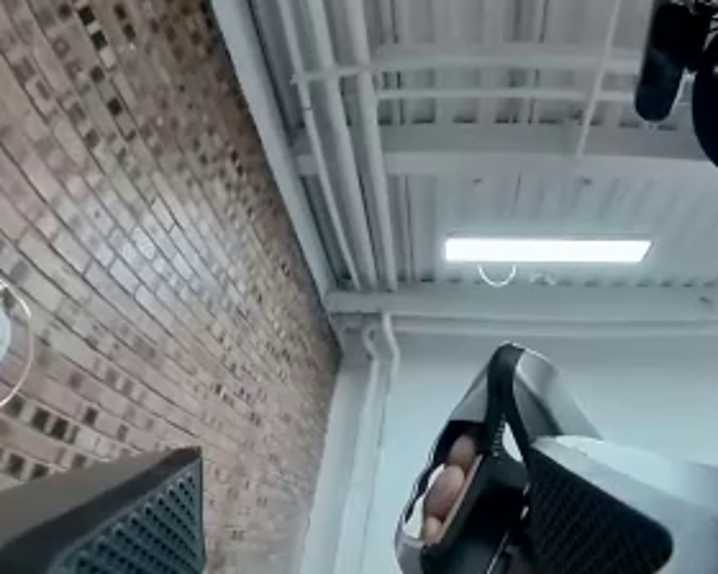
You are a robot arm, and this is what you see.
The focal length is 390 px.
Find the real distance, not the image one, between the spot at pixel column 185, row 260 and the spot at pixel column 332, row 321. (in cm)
Roughly 197.8 centimeters
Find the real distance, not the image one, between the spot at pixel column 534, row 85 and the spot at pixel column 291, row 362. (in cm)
Roughly 206.5 centimeters
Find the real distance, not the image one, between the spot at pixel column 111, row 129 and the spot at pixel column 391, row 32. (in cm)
Roughly 145.6 centimeters
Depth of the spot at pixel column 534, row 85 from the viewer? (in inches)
Roughly 66.6 inches
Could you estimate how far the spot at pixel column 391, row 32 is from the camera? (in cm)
Roughly 169.7 centimeters
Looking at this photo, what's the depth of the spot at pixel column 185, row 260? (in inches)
Roughly 49.9 inches
